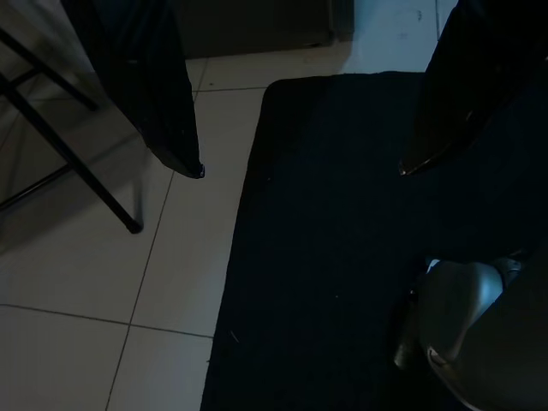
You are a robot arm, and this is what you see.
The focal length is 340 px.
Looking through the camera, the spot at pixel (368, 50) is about 815 mm away.
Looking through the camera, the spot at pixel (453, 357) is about 231 mm away.
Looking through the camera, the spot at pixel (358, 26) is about 847 mm away.
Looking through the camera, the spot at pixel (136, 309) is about 675 mm away.
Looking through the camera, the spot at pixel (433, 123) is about 90 mm away.
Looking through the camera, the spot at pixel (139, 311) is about 671 mm away.
